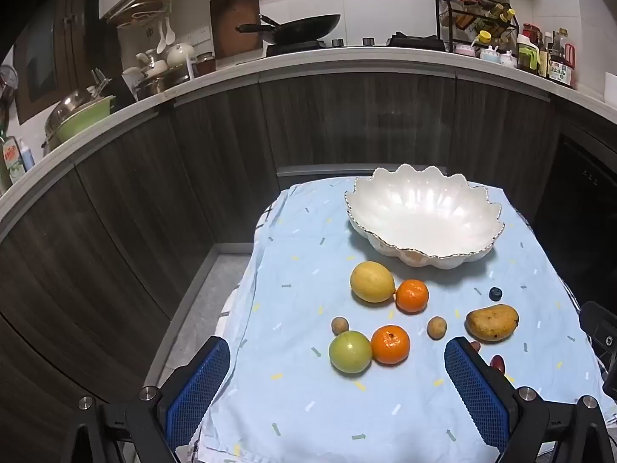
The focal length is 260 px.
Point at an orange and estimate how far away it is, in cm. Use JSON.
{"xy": [390, 344], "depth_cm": 27.9}
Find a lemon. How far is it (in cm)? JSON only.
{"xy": [372, 281], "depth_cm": 33.5}
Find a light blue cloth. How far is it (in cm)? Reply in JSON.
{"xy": [284, 419], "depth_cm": 25.2}
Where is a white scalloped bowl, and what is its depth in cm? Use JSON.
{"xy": [421, 218], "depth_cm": 49.5}
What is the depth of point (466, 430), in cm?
22.1
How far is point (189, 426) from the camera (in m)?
0.07
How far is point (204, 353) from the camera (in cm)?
8.7
